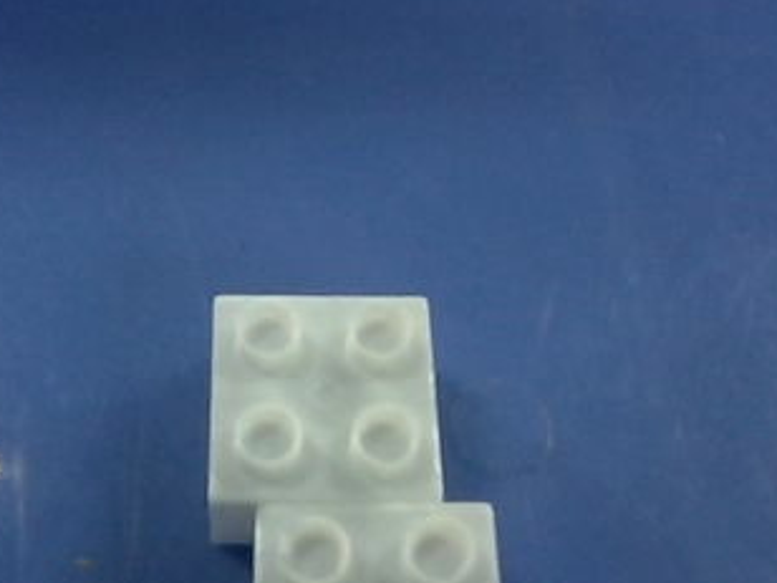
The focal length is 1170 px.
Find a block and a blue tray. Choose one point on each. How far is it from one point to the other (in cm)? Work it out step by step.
Block: at (321, 377), depth ≈ 16.4 cm
Blue tray: at (652, 44), depth ≈ 22.7 cm
Difference across the image ≈ 8.8 cm
Depth difference = 22.7 - 16.4 = 6.3 cm
Straight-line distance = sqrt(difference across the image^2 + depth difference^2) = sqrt(8.8^2 + 6.3^2) = 10.8 cm
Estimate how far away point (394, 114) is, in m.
0.216
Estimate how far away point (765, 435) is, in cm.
18.4
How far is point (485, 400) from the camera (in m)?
0.186
